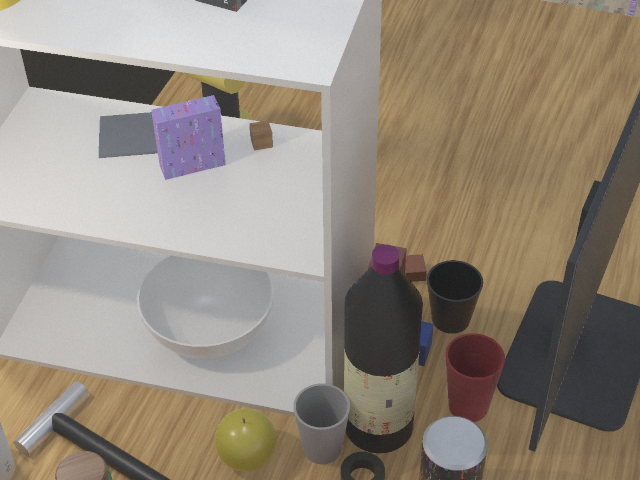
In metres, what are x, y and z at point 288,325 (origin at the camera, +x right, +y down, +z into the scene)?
(-0.043, 0.117, 1.544)

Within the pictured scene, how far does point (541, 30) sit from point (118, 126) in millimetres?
925

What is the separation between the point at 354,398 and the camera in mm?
1349

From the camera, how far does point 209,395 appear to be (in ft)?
4.796

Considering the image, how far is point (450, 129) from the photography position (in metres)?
1.846

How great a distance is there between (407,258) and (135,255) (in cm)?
39.4

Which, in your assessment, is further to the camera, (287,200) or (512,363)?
(512,363)

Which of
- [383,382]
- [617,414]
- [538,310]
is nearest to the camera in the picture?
[383,382]

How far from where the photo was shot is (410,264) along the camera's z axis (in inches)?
63.24

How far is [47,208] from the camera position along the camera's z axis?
1.329 meters

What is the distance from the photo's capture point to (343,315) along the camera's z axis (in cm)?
137.6

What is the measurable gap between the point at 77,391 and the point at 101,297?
0.177 m

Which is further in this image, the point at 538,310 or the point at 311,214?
the point at 538,310

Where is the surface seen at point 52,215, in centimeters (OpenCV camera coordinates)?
(-31.3, -2.9, 132.1)

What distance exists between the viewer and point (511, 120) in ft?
6.104

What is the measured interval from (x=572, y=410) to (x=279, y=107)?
29.22 inches

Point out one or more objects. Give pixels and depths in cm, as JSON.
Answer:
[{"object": "cup", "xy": [321, 413], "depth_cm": 140.3}]

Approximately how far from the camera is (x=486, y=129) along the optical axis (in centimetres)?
184.5
